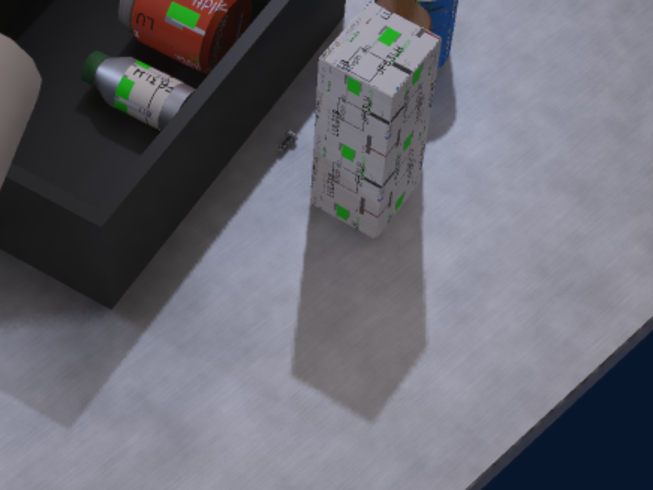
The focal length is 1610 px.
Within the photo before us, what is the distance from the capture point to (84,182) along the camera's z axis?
1385 mm

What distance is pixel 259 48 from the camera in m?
1.346

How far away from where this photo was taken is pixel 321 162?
4.363 feet

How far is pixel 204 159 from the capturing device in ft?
4.430

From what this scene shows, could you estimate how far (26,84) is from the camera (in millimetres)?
659

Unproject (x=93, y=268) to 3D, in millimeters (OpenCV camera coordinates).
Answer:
(-185, 19, 1280)

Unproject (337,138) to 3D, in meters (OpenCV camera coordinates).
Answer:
(0.009, -0.085, 1.290)

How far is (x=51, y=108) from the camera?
4.686 ft

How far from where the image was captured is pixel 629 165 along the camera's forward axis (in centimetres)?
142.5

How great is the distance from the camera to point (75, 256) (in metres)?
1.281

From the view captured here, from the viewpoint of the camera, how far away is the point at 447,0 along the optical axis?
1.392 meters
